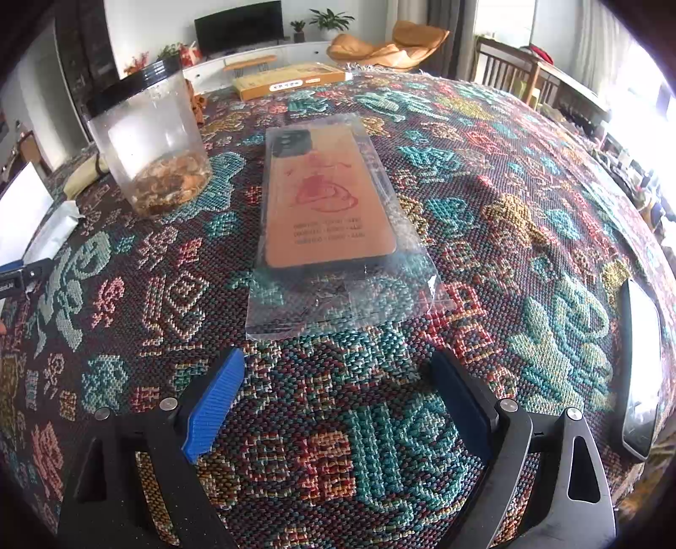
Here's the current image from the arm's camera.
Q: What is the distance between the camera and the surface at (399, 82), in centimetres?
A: 36.8 centimetres
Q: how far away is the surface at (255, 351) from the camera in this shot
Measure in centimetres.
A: 12.0 centimetres
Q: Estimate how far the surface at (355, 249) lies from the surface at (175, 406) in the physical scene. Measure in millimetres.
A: 112 millimetres
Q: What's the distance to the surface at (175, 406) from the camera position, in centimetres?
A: 6.6 centimetres
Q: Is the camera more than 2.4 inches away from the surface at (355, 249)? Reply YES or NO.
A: YES
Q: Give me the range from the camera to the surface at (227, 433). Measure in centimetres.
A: 9.7 centimetres
